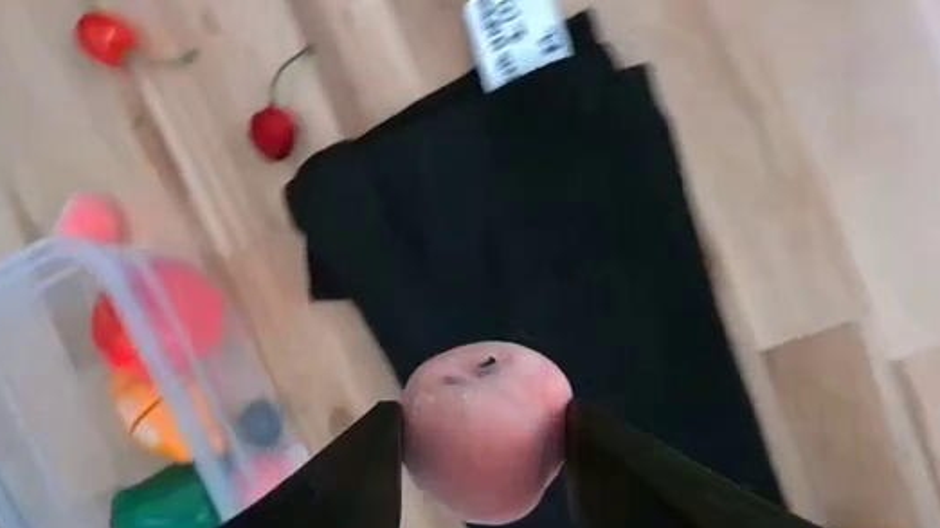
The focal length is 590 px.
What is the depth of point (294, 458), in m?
0.311
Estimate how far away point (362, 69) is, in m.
0.270
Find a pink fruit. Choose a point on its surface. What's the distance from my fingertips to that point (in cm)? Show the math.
Where the fingertips would meet: at (490, 425), depth ~ 10.9 cm
Pink fruit: at (488, 390), depth ~ 10.4 cm
Ahead = object depth - fingertip depth = 10.4 - 10.9 = -0.5 cm
Right of the fingertips ~ -0.1 cm
Down from the fingertips ~ -0.7 cm
Distance = sqrt(ahead**2 + right**2 + down**2) = sqrt((-0.5)**2 + (-0.1)**2 + (-0.7)**2) = 0.9 cm
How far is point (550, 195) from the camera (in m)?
0.249
